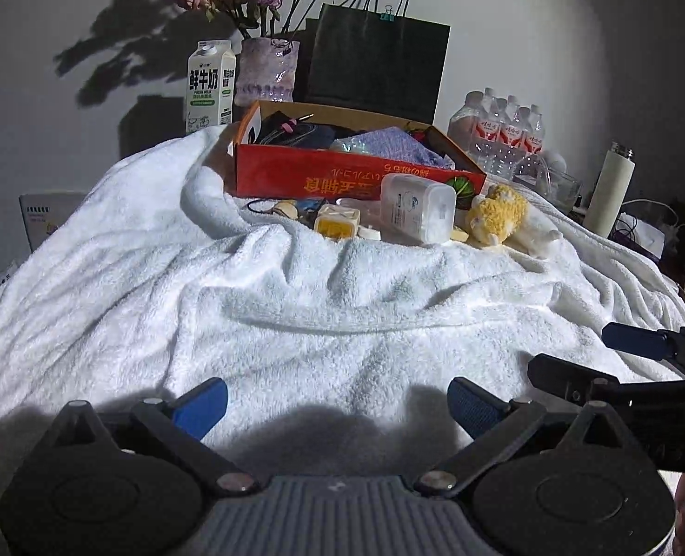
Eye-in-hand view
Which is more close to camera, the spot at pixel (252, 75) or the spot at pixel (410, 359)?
spot at pixel (410, 359)
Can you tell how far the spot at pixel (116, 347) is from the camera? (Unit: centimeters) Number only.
17.2
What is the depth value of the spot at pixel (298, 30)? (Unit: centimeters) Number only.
61.1
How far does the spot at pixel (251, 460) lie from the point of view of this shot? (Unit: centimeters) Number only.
14.9
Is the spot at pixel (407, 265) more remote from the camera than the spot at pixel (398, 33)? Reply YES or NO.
NO
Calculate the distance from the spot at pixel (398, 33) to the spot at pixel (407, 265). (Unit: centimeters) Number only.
51.9
